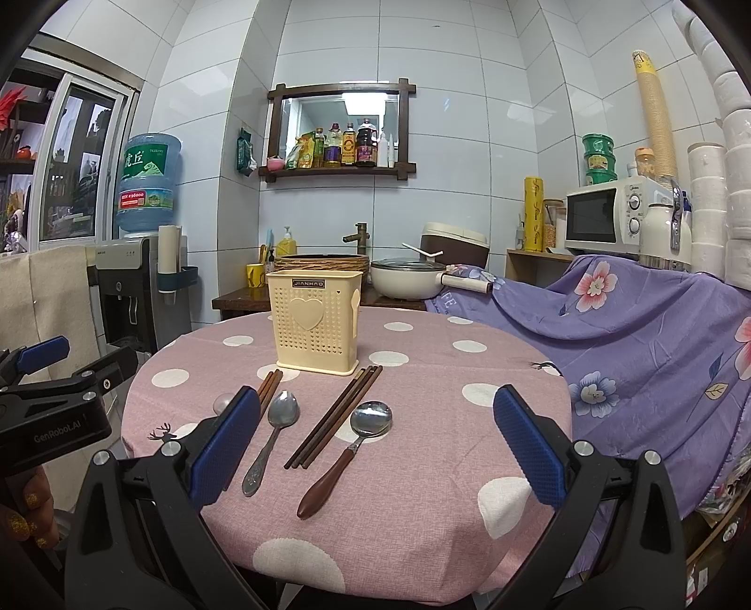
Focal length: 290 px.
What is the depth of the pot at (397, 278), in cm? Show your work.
Actual size ≈ 36.8 cm
Opposite edges: (371, 279), (476, 279)
Apparent size = 476 - 371 = 105 px
Distance from the camera = focal length × actual size / apparent size = 290 × 36.8 / 105 = 101.6 cm
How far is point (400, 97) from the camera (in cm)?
120.1
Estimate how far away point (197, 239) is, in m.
1.000
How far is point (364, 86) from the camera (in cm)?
117.5
